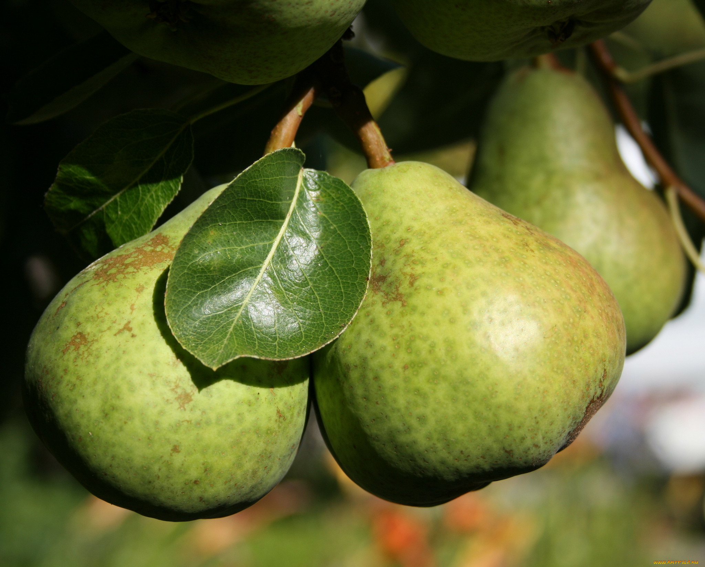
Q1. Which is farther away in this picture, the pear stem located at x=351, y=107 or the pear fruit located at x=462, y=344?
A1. The pear stem.

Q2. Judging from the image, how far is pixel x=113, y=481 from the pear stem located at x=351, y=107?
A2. 11 centimetres.

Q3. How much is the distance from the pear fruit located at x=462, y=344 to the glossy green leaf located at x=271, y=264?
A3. 5 centimetres.

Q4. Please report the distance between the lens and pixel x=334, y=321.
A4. 20 centimetres.

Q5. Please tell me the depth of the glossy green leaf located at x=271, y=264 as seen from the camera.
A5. 20 centimetres.

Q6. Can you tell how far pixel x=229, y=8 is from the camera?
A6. 18 centimetres.

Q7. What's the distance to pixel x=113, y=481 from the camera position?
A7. 20 centimetres.

